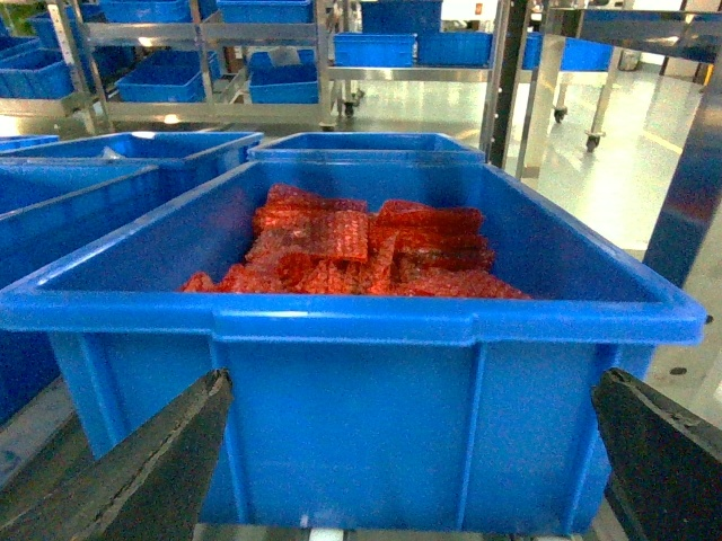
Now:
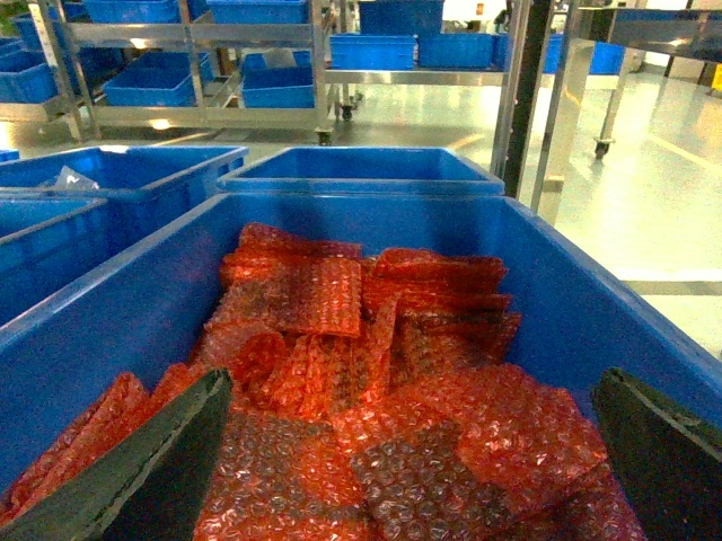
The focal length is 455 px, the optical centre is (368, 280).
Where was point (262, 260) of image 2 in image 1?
[287, 212]
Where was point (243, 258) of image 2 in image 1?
[271, 211]
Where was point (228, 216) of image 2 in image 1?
[257, 179]
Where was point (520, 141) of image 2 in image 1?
[503, 125]
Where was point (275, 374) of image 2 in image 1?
[305, 279]
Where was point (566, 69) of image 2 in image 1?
[542, 62]
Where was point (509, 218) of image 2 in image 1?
[488, 179]
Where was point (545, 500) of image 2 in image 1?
hidden
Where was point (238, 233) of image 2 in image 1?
[266, 192]
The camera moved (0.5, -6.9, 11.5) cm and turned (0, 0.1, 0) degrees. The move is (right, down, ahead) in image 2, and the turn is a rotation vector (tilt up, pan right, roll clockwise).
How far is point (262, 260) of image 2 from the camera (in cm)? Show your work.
Match in image 1: (287, 212)
Lens distortion: small
With the camera's turn undone = (287, 212) rotated by (0, -0.1, 0) degrees = (286, 212)
Parallax in y = 212 - 260 = -48 px
Pixels from centre = 212 - 280 = -68 px
Depth = (focal length * move down - pixels from centre * move ahead) / parallax = (455 * (-6.9) - (-68) * 11.5) / (-48) = (-3139.5 - (-782)) / (-48) = -2357.5 / (-48) = 49.1 cm
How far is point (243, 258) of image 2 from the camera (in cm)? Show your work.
Match in image 1: (271, 211)
Lens distortion: small
With the camera's turn undone = (271, 211) rotated by (0, -0.1, 0) degrees = (270, 211)
Parallax in y = 211 - 258 = -47 px
Pixels from centre = 211 - 280 = -69 px
Depth = (focal length * move down - pixels from centre * move ahead) / parallax = (455 * (-6.9) - (-69) * 11.5) / (-47) = (-3139.5 - (-793.5)) / (-47) = -2346 / (-47) = 49.9 cm
